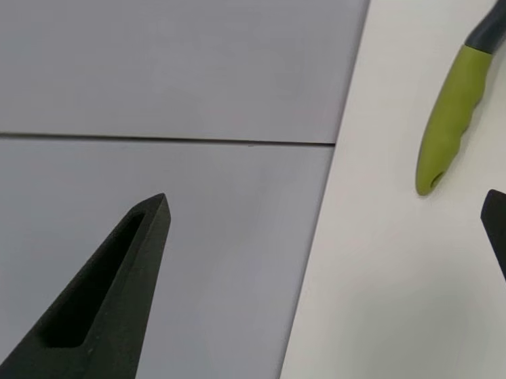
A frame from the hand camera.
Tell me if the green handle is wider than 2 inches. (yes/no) no
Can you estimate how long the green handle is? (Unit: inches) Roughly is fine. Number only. 5
